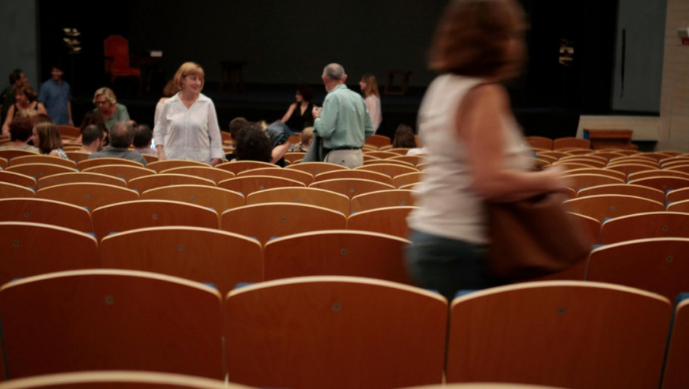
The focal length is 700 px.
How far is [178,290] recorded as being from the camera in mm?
1567

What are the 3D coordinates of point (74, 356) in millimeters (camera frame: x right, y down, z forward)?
(-635, 380, 1637)

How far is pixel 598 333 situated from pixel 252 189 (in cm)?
264

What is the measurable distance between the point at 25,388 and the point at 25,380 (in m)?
0.03

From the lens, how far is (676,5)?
38.1ft

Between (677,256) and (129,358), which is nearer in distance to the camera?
(129,358)

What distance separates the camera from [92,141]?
5.85 meters

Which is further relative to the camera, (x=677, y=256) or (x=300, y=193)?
(x=300, y=193)

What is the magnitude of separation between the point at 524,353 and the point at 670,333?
0.35 metres

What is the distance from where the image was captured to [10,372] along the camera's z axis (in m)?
1.67

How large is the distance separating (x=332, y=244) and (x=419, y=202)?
0.37 m

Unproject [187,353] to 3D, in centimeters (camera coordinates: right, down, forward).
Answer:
(-37, 37, 164)

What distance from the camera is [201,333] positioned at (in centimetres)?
163

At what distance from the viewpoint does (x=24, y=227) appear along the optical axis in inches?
88.7

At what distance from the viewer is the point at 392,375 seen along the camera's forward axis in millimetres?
1628

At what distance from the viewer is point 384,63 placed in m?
17.6

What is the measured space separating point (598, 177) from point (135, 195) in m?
2.95

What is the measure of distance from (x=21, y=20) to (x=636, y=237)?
11482 mm

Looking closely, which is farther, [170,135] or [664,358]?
[170,135]

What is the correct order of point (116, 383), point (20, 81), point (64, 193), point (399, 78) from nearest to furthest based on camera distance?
point (116, 383)
point (64, 193)
point (20, 81)
point (399, 78)

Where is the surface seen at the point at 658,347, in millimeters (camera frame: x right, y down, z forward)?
(731, 356, 1622)

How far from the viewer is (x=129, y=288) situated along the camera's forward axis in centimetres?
158

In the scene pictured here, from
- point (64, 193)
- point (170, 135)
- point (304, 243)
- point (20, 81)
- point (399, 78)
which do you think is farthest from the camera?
point (399, 78)
